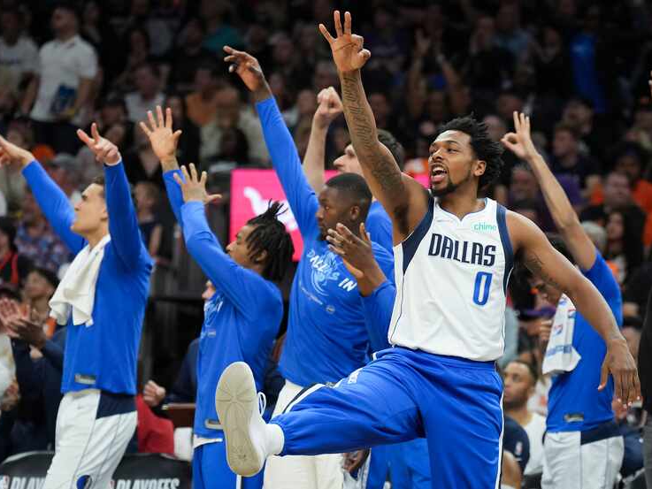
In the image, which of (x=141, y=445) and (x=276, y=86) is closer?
(x=141, y=445)

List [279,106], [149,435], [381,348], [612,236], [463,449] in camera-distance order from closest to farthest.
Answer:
[463,449] < [381,348] < [149,435] < [612,236] < [279,106]

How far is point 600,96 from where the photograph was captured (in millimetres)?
29251

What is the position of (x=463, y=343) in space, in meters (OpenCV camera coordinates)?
(0.57, 0.41, 10.23)

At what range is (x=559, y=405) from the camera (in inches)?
532

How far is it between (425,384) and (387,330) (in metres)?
1.56

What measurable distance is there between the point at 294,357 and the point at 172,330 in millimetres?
9449

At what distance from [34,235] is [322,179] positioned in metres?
9.70

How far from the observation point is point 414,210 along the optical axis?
10.6 m

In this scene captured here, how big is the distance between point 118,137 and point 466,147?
15653mm

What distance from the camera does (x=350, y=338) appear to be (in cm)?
1269

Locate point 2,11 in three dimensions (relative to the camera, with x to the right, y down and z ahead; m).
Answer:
(-4.02, -2.90, 30.48)

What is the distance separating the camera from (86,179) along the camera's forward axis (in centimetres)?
2566

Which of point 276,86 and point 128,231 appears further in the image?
point 276,86

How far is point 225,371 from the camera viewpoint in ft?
31.1

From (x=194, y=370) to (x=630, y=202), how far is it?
311 inches

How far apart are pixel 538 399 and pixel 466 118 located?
26.4 feet

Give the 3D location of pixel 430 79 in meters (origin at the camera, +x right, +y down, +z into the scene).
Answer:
(1.20, -1.90, 28.26)

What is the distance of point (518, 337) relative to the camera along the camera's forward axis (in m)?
20.3

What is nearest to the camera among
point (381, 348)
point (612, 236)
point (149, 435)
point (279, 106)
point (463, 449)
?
point (463, 449)

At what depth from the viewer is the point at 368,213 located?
13376 mm

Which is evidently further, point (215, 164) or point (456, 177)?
point (215, 164)

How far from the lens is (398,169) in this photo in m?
10.6
